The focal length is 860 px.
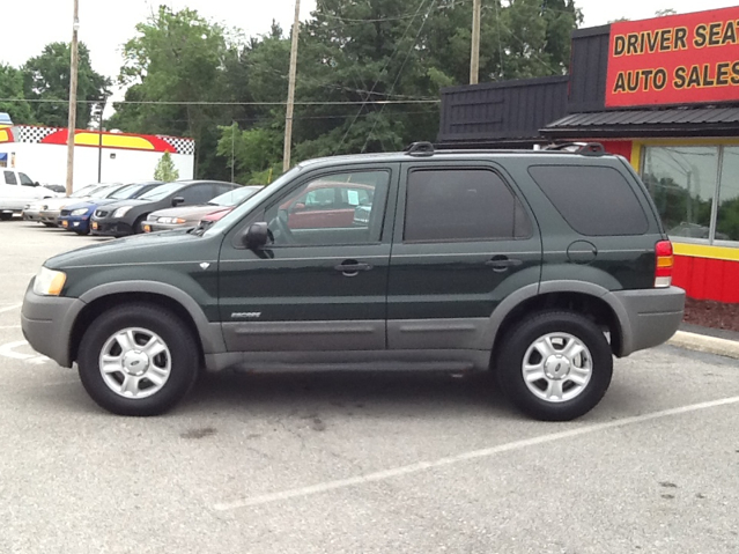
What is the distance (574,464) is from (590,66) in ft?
30.6

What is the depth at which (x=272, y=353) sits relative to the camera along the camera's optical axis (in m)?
5.78

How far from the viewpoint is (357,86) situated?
175 ft

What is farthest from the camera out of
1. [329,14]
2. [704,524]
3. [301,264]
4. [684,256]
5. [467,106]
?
[329,14]

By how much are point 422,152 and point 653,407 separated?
2547mm

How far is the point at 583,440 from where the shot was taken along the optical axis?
5.54 meters

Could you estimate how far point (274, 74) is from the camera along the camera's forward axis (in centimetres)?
6548

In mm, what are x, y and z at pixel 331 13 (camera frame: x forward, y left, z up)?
(56080, 2503, 17291)

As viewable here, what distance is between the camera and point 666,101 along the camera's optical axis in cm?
1171

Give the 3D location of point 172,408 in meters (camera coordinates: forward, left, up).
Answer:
(5.87, 1.35, -0.91)

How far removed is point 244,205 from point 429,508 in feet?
8.85

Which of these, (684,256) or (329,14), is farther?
(329,14)

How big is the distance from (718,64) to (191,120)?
70.9 meters

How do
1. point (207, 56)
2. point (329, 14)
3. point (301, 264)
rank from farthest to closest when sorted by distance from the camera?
point (207, 56) > point (329, 14) > point (301, 264)

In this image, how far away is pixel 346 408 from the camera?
6.13m

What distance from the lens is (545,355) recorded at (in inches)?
231

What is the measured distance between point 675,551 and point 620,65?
977 centimetres

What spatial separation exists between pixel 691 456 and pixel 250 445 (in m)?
2.70

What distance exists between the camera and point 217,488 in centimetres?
454

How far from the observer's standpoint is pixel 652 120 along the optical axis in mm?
11345

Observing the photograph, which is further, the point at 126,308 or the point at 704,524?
the point at 126,308

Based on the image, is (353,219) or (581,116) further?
(581,116)

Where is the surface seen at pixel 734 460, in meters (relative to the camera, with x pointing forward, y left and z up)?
(5.18, -2.21, -1.11)
